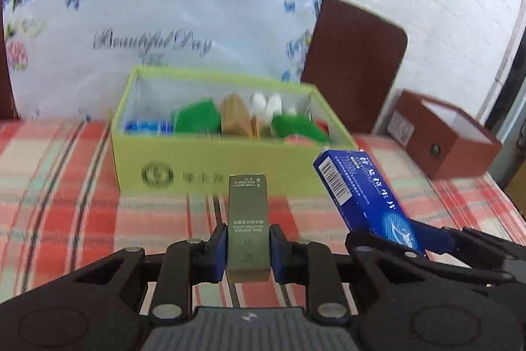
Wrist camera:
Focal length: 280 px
A grasp on the slim olive-grey carton requires a jaw opening of about 21 mm.
The slim olive-grey carton has a depth from the camera of 139 mm.
